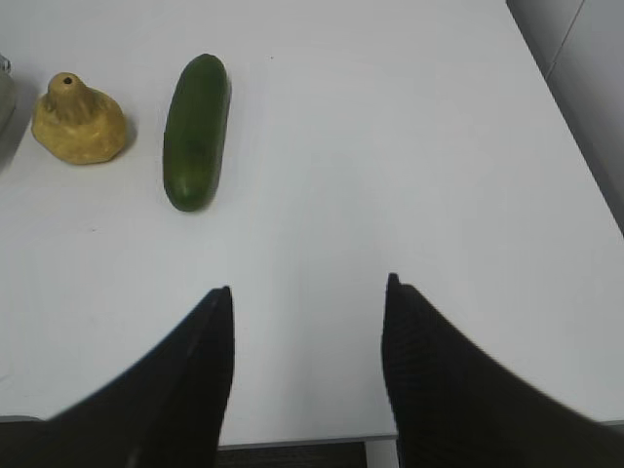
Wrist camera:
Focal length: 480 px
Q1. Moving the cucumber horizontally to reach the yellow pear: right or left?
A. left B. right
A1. A.

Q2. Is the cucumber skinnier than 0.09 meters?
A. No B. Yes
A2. B.

